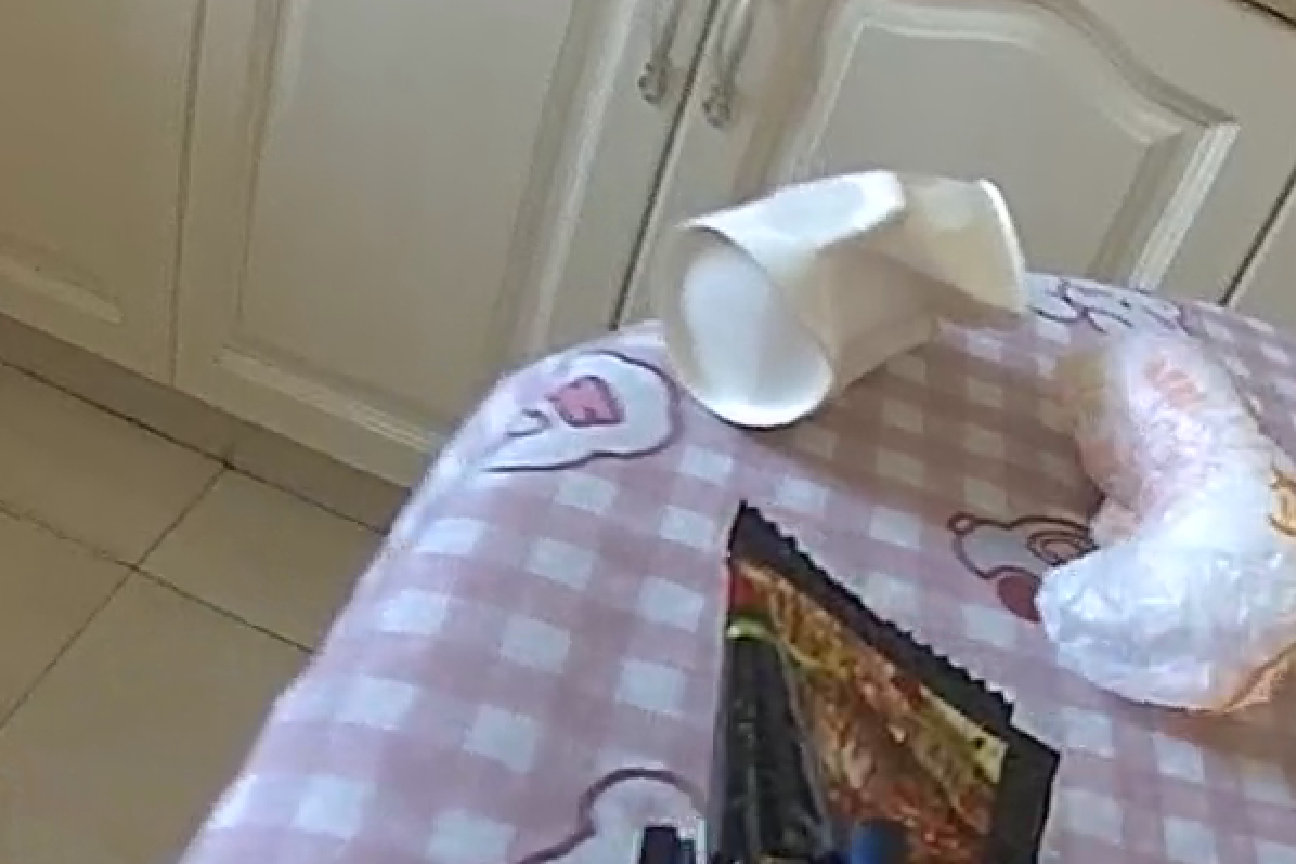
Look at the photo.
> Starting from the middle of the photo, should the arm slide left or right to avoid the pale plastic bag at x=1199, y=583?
left
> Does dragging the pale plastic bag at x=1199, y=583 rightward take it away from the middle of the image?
yes
